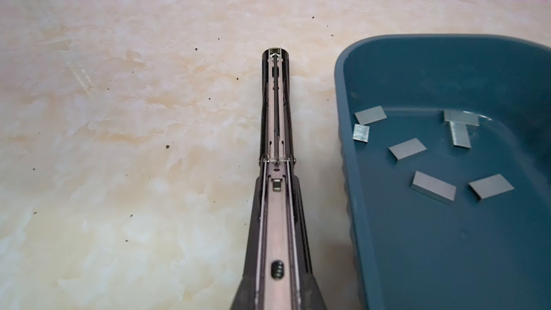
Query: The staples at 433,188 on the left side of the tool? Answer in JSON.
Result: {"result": false}
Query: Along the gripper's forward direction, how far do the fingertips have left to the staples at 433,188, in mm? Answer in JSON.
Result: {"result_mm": 88}
